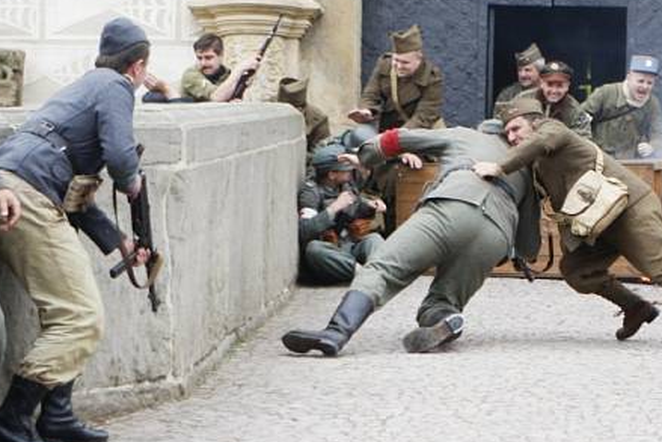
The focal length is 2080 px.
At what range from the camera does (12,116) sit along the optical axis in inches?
297

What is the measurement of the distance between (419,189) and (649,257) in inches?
147

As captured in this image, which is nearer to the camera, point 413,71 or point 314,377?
point 314,377

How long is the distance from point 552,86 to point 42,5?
12.6 feet

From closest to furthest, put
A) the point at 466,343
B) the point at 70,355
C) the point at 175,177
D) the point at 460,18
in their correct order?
the point at 70,355 < the point at 175,177 < the point at 466,343 < the point at 460,18

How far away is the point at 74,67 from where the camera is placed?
1461 centimetres

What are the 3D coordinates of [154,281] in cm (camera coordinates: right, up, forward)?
(-65, -22, 772)

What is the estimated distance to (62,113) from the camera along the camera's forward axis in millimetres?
7090

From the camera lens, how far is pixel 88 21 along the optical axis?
14.6 m

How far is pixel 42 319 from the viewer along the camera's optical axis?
6969mm

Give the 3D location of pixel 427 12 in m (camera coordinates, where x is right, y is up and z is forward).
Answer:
(0.72, 1.56, 15.51)

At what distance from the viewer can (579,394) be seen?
8.18m

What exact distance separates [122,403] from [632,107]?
6520 mm

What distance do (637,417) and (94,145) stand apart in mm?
2229

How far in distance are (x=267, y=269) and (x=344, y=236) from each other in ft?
6.91

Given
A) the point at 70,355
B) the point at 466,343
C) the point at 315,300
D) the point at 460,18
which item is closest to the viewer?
the point at 70,355

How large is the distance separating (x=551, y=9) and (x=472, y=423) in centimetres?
883

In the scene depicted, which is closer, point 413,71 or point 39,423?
point 39,423

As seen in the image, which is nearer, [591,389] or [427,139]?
[591,389]

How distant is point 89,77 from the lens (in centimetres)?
720

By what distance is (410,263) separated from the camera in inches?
380

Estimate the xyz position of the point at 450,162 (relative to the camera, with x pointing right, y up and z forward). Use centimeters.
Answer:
(58, 29, 1017)

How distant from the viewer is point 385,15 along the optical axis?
15505 millimetres
